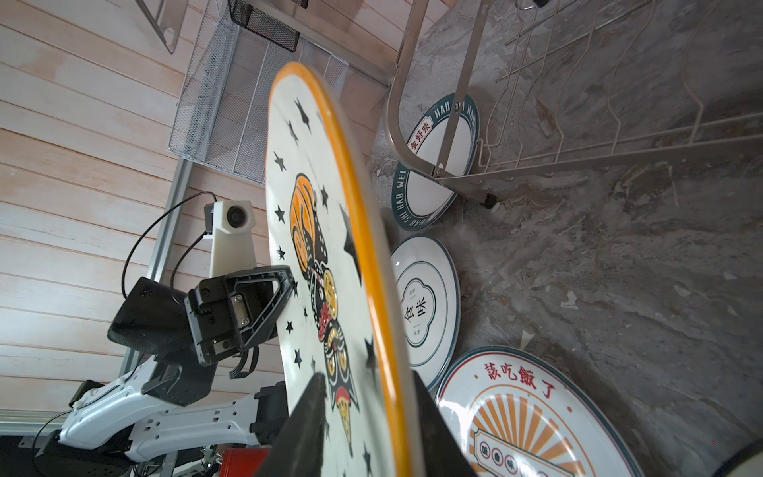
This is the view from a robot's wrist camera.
(1) What left-right shift would put the TCP in line with the dish rack at pixel (586, 50)?
Solution: 205 mm to the right
(2) Gripper-frame vertical error to the dish rack at pixel (586, 50)?
Solution: 121 mm up
(3) What depth would a depth sensor at the camera report for the dish rack at pixel (586, 50)?
Solution: Around 250 mm
